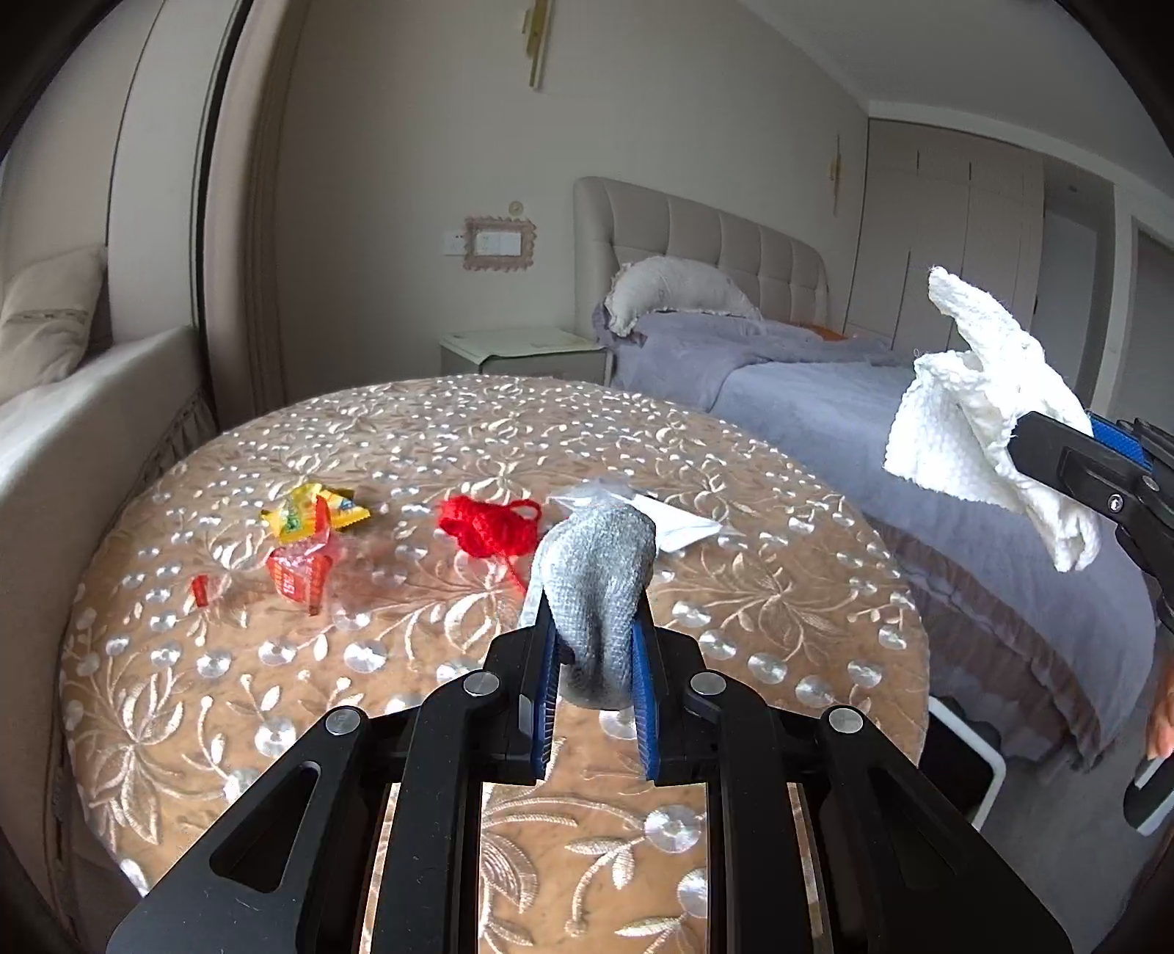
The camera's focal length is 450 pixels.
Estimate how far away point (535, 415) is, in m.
0.56
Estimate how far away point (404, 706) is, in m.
0.20
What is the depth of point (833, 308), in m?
2.83
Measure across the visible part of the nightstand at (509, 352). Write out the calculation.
Physical size ≈ 55.2 cm
Endpoints: (441, 348), (607, 358)
Size in the image = √((607 - 441)² + (358 - 348)²) = 166 px
